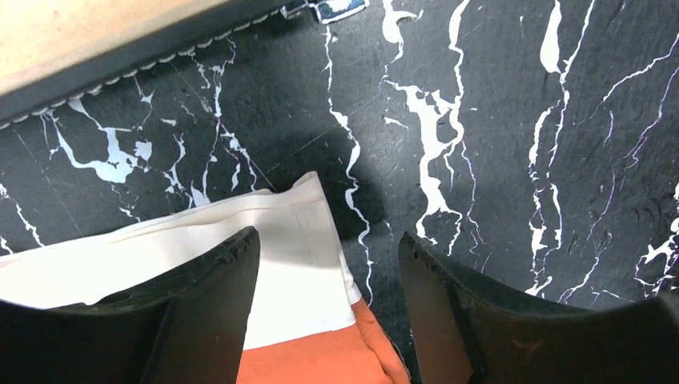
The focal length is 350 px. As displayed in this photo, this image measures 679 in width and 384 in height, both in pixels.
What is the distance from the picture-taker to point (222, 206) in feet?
0.485

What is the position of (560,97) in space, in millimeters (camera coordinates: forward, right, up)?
(153, 102, 44)

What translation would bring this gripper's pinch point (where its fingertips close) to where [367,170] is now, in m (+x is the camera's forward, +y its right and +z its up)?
(0.003, 0.017, 0.029)

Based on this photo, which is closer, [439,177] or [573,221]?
[439,177]

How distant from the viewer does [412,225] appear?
0.169 metres

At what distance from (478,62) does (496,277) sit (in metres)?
0.119

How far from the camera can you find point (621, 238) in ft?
0.651

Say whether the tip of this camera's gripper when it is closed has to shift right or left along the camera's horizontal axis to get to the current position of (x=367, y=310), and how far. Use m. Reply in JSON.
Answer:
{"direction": "right", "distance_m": 0.021}

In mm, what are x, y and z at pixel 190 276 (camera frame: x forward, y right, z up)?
(90, -38, -21)

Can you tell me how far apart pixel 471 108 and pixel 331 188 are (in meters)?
0.069

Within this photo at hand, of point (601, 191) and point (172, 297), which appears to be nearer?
point (172, 297)

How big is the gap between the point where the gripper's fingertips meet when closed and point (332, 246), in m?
0.017

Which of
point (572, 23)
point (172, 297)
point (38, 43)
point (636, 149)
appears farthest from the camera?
point (636, 149)

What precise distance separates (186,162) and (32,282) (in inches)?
3.47

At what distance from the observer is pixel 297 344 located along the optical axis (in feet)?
0.619

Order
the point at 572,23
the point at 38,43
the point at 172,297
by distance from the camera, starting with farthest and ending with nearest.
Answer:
1. the point at 572,23
2. the point at 38,43
3. the point at 172,297

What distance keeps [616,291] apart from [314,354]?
7.73 inches

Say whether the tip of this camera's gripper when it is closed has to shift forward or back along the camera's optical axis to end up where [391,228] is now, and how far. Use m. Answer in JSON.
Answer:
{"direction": "forward", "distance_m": 0.018}

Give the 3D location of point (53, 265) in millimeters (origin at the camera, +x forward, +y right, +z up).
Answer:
(145, -119, -30)

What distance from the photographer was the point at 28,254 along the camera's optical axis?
14.2 centimetres

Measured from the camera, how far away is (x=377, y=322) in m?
0.193

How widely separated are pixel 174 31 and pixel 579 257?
22.9 cm

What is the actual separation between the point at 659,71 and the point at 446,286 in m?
0.159

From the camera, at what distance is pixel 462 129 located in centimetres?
15.1

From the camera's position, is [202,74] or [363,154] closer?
[202,74]

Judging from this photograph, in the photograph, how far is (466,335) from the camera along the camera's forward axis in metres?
0.075

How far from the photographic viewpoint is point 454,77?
14.1cm
